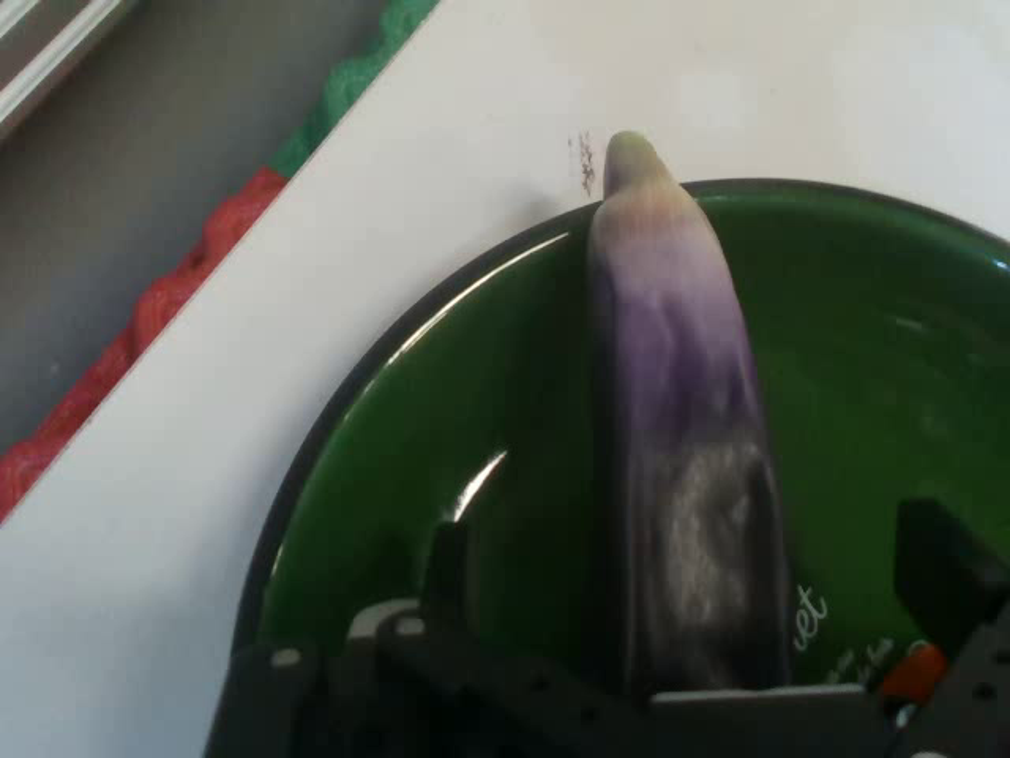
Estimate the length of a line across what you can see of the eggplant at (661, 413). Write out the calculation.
Real size ≈ 3.3 cm
Opposite edges: (596, 417), (763, 409)
Size in pixels = √((763 − 596)² + (417 − 409)²) = 167 px
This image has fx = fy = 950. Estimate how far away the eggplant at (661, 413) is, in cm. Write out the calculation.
Distance = focal length × real size ÷ size in pixels = 950 × 3.3 ÷ 167 = 18.8 cm
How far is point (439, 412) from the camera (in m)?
0.22
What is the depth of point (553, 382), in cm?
22.7
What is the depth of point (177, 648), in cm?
21.2
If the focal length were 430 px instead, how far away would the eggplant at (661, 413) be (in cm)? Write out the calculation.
Distance = focal length × real size ÷ size in pixels = 430 × 3.3 ÷ 167 = 8.5 cm
